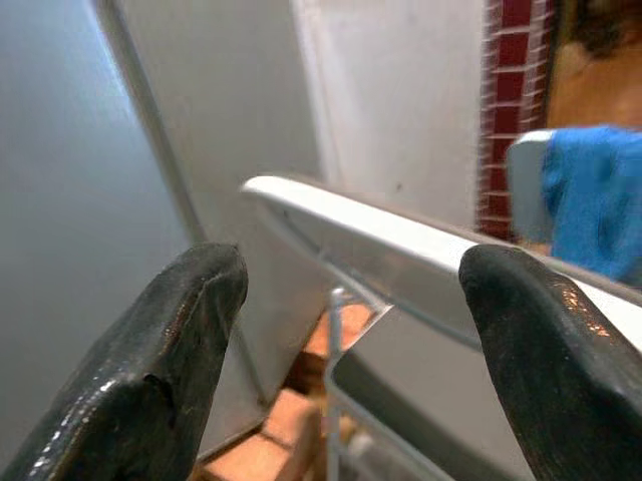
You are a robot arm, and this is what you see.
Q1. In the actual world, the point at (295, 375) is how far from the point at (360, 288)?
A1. 18.6 inches.

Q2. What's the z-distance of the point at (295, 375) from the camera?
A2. 32.6 inches.

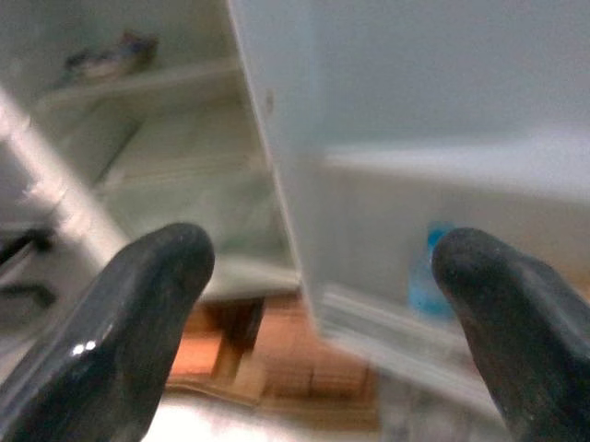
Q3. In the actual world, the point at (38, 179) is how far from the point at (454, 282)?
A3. 28.4 inches.

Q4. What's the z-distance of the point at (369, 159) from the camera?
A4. 13.5 inches.

